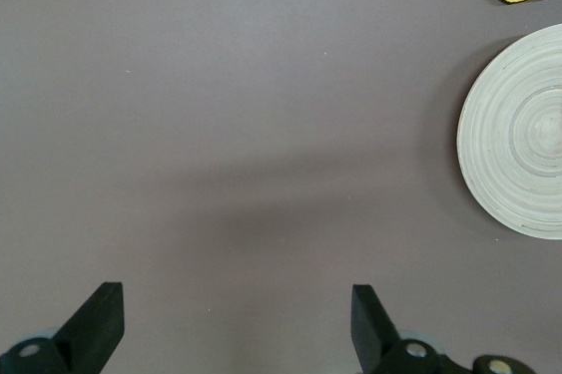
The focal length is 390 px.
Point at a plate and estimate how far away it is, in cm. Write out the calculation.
Position in the image: (518, 111)
Edge pixels: (518, 40), (518, 230)
Size in pixels = 230 - 40 = 190 px
Physical size ≈ 26.4 cm
Distance from the camera = focal length * physical size / size in pixels = 390 * 26.4 / 190 = 54.2 cm
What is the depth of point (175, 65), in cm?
54.2
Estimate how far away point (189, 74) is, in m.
0.54
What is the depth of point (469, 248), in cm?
58.1
